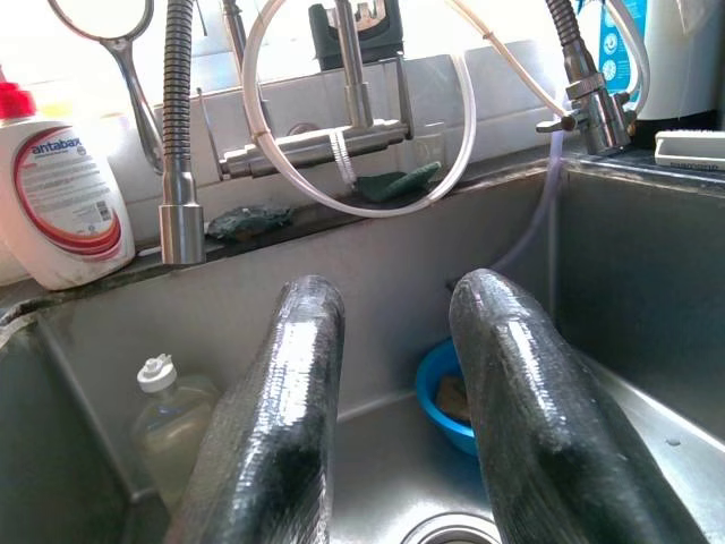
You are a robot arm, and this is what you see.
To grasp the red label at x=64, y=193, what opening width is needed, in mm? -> About 67 mm.
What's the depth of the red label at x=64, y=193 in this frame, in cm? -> About 35.1 cm.
